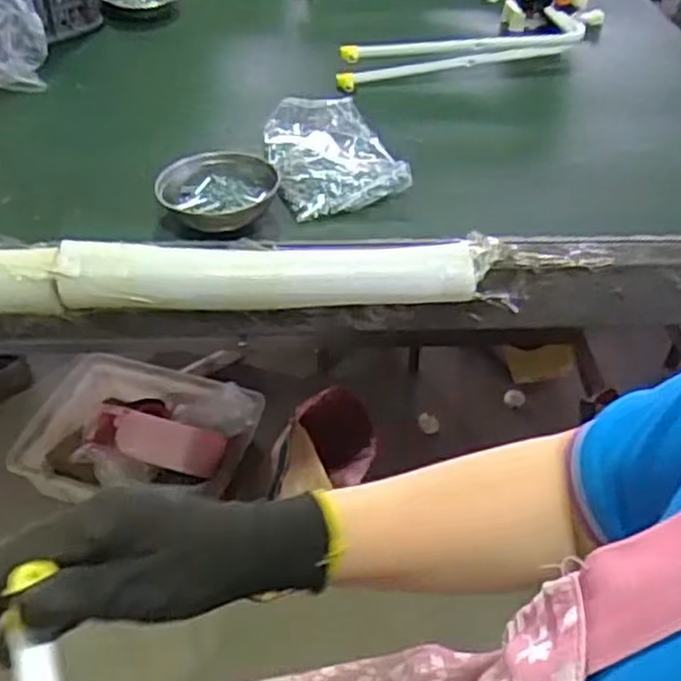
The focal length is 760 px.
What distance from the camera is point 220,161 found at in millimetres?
1032

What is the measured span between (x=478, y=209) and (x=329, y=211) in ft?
0.880

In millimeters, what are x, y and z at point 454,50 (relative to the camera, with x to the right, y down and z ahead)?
(211, -537, 1396)

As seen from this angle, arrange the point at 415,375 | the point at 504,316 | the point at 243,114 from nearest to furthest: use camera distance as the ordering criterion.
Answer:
the point at 504,316
the point at 243,114
the point at 415,375

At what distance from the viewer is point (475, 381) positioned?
2.033m

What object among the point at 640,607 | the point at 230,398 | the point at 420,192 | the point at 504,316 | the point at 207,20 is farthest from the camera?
the point at 230,398

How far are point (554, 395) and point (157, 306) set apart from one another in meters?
1.430

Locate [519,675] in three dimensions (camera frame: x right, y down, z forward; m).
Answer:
(0.059, 0.111, 0.249)

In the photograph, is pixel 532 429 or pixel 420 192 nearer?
pixel 420 192

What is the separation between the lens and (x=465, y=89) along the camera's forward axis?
1.346 m

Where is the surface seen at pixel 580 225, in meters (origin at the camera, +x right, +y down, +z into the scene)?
(0.395, -0.189, 1.238)

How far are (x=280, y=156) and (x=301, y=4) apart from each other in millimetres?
757

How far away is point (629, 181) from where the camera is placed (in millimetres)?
1223

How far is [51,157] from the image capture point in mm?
1098

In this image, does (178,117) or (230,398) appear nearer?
(178,117)

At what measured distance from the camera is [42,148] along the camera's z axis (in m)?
1.103

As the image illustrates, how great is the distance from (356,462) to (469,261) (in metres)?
0.632

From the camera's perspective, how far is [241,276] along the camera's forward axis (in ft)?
2.890

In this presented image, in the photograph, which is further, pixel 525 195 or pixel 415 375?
pixel 415 375

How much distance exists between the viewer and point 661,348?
210.1 centimetres

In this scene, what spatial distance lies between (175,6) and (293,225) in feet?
2.688

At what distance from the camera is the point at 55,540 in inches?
13.72

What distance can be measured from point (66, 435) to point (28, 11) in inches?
36.21
